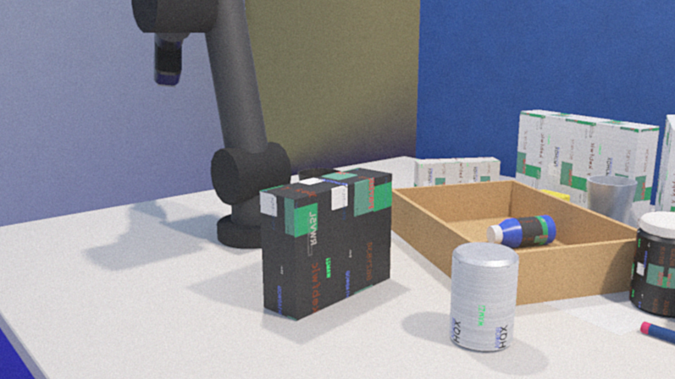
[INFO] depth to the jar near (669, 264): 782 mm.
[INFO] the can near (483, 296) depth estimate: 697 mm.
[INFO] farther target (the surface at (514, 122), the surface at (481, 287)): The surface at (514, 122).
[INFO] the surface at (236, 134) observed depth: 1055 mm.
